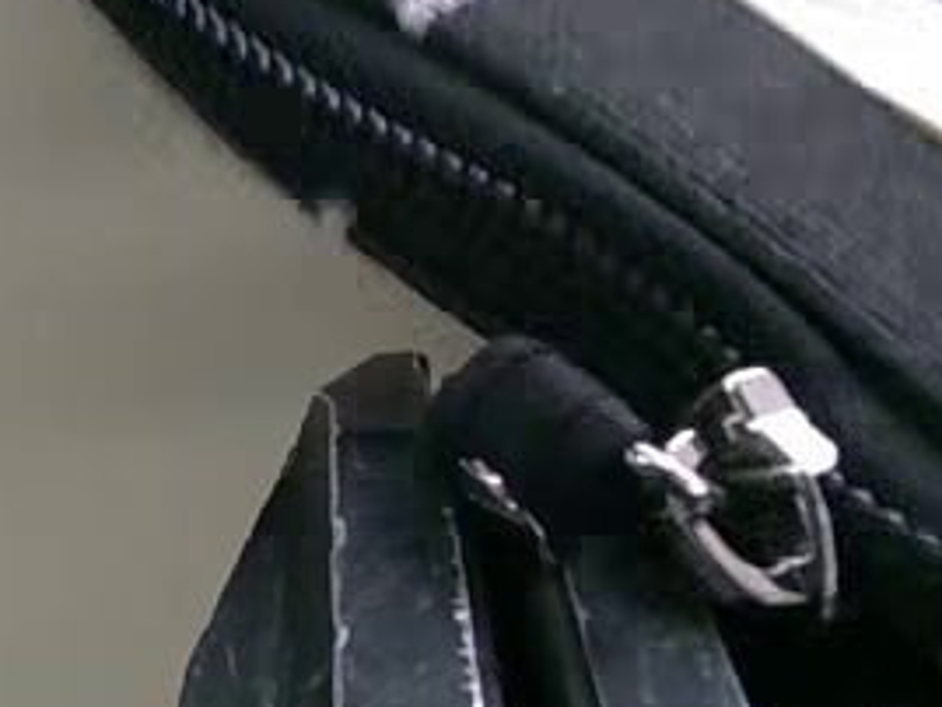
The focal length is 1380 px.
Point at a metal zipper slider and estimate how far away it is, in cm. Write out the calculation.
Position in the image: (733, 481)
Opposite edges: (693, 402), (834, 607)
Apparent span = sqrt((834 - 693)**2 + (607 - 402)**2) = 249 px
True span ~ 1.2 cm
Distance = focal length * true span / apparent span = 1380 * 1.2 / 249 = 6.7 cm
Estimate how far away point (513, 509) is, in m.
0.071
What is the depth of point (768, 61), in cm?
9.0
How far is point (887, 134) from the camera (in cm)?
8.9
